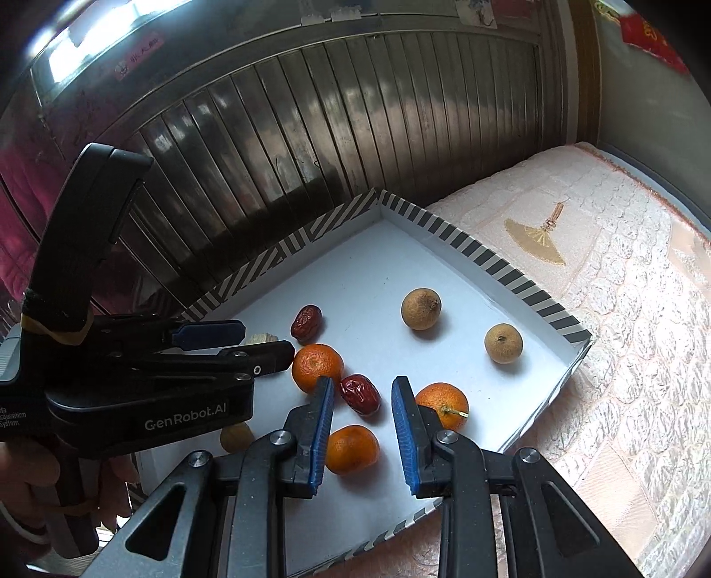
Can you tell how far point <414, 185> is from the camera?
31.0cm
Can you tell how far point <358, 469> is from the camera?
12.6cm
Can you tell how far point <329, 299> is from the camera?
22.3cm
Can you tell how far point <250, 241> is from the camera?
25.7cm
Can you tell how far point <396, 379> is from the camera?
11.6cm
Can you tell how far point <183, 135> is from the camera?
15.4cm
